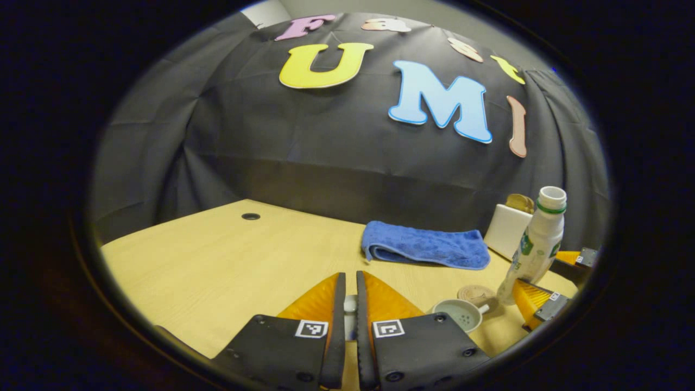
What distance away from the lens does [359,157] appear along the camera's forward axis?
1.831ft

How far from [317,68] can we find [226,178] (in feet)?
2.06

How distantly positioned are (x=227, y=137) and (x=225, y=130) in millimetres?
36

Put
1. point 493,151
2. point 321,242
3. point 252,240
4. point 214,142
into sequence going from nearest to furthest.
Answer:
point 252,240, point 321,242, point 493,151, point 214,142

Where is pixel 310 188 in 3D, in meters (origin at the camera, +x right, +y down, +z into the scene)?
(-0.142, -0.045, 0.603)

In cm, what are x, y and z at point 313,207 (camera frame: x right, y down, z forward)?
(-13.7, 3.1, 62.1)

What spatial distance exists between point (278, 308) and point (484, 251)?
0.48 meters

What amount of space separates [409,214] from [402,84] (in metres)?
0.54

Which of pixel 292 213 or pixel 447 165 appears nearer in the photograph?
pixel 447 165

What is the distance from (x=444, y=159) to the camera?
520mm

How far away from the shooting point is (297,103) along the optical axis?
52.8 centimetres

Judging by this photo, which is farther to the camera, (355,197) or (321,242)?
(355,197)

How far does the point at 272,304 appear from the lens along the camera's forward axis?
178 mm

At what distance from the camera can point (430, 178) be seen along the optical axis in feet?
1.78

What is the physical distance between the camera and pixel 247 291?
185 mm

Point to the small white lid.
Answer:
[350,307]

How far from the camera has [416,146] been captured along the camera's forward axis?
0.53 meters

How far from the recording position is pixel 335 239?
17.78 inches
